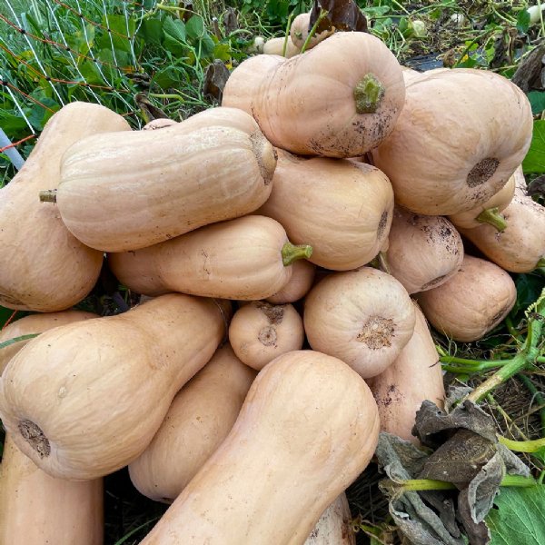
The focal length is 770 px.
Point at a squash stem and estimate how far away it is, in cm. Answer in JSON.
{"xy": [313, 29], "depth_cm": 102.2}
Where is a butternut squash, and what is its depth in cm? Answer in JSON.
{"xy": [280, 458], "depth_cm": 80.5}
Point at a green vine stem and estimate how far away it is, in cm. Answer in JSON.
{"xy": [448, 485], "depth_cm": 84.1}
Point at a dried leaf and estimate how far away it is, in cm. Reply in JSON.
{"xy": [450, 422], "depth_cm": 83.8}
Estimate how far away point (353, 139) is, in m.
0.869
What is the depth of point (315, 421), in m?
0.812
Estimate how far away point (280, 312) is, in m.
0.918
